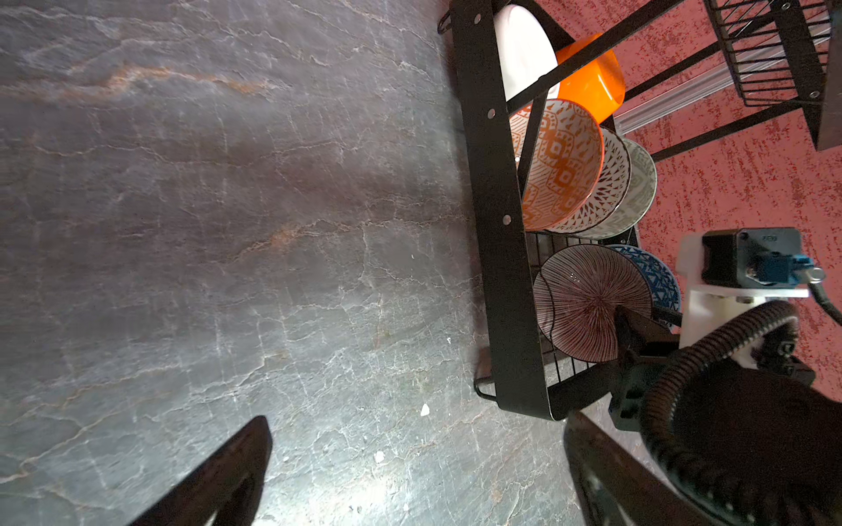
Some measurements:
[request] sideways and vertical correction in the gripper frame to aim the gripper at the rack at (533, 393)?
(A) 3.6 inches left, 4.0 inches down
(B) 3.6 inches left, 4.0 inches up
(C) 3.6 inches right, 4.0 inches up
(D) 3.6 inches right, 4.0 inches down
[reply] D
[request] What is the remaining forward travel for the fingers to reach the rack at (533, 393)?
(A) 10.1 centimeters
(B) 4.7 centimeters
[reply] A
